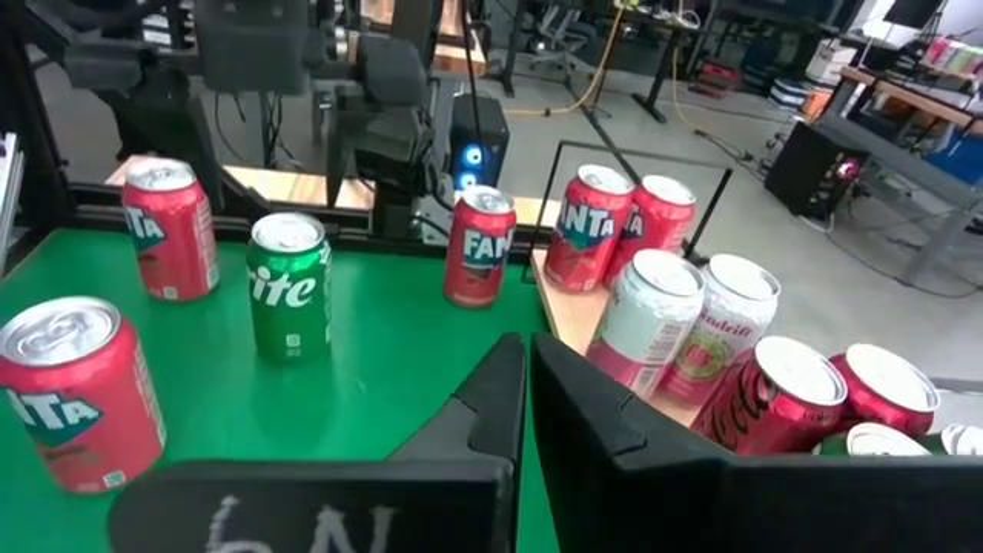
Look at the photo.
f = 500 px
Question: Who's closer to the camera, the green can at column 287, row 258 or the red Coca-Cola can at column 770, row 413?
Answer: The red Coca-Cola can

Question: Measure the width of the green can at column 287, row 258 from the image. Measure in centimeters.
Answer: Around 6.1 centimeters

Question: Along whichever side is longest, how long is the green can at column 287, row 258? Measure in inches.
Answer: Around 5.0 inches

